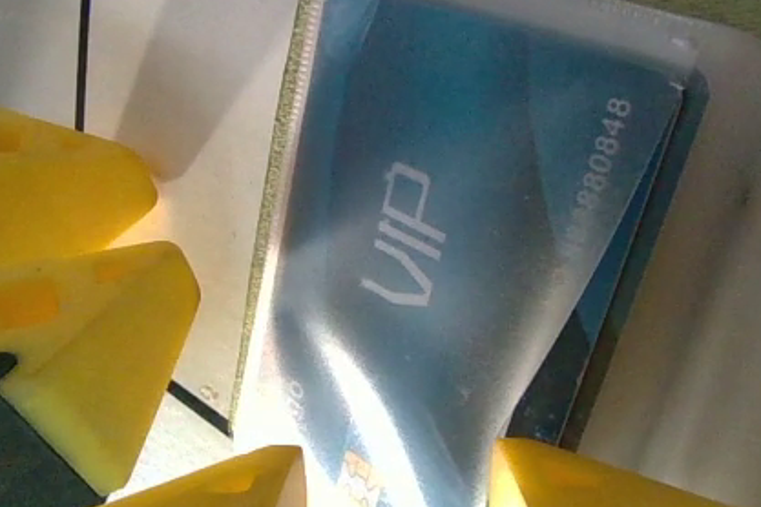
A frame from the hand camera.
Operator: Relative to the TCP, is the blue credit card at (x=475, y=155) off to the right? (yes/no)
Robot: Yes
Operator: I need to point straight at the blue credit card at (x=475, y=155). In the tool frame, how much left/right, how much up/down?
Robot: In the gripper frame, pointing the fingers straight at the blue credit card at (x=475, y=155) calls for a shift of 1.0 centimeters right and 3.7 centimeters up.
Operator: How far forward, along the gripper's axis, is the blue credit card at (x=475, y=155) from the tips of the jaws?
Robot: Along the tool axis, the blue credit card at (x=475, y=155) sits beyond the tool tip by 2.0 centimeters.
